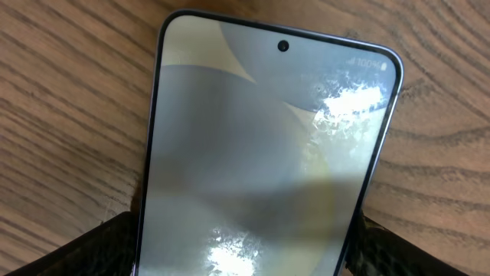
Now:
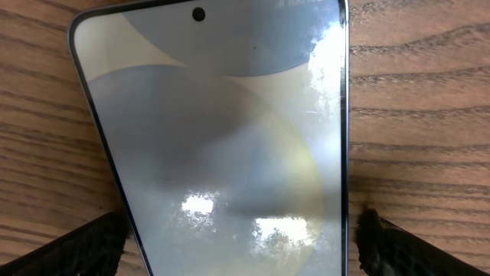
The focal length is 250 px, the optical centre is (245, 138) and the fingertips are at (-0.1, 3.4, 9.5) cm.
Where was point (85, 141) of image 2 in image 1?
[116, 161]
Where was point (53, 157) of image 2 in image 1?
[79, 166]
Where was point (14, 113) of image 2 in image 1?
[60, 117]
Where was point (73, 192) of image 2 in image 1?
[81, 201]
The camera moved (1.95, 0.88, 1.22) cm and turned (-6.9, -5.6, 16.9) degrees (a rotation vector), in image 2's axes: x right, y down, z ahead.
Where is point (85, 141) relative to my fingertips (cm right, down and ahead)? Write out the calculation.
Match in image 1: (116, 161)
Lens distortion: small
Without the rotation = (116, 161) rotated by (6.9, 5.6, -16.9) degrees = (154, 162)
Disparity in x = 154 − 85 = 69 px
Pixels from centre = 154 − 245 = -91 px
Depth = (focal length × move right − pixels from centre × move ahead) ÷ disparity = (250 × 1.95 − (-91) × 1.22) ÷ 69 = (487.5 − (-111.02)) ÷ 69 = 598.52 ÷ 69 = 8.7 cm
Right of the camera = (x − centre x) × depth ÷ focal length = (85 − 245) × 8.7 ÷ 250 = -5.6 cm
Down from the camera = (y − centre y) × depth ÷ focal length = (141 − 138) × 8.7 ÷ 250 = 0.1 cm
From the fingertips = (right, down, depth) − fingertips = (-5.6, 0.1, 8.7) − (-0.1, 3.4, 9.5) = (-5.5, -3.3, -0.8) cm
Between the fingers? no
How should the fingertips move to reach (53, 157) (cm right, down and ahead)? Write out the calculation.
Match in image 1: (79, 166)
Lens distortion: small
Without the rotation = (79, 166) rotated by (6.9, 5.6, -16.9) degrees = (124, 176)
Disparity in x = 124 − 53 = 71 px
Pixels from centre = 124 − 245 = -121 px
Depth = (focal length × move right − pixels from centre × move ahead) ÷ disparity = (250 × 1.95 − (-121) × 1.22) ÷ 71 = (487.5 − (-147.62)) ÷ 71 = 635.12 ÷ 71 = 8.9 cm
Right of the camera = (x − centre x) × depth ÷ focal length = (53 − 245) × 8.9 ÷ 250 = -6.8 cm
Down from the camera = (y − centre y) × depth ÷ focal length = (157 − 138) × 8.9 ÷ 250 = 0.7 cm
From the fingertips = (right, down, depth) − fingertips = (-6.8, 0.7, 8.9) − (-0.1, 3.4, 9.5) = (-6.7, -2.7, -0.6) cm
Between the fingers? no
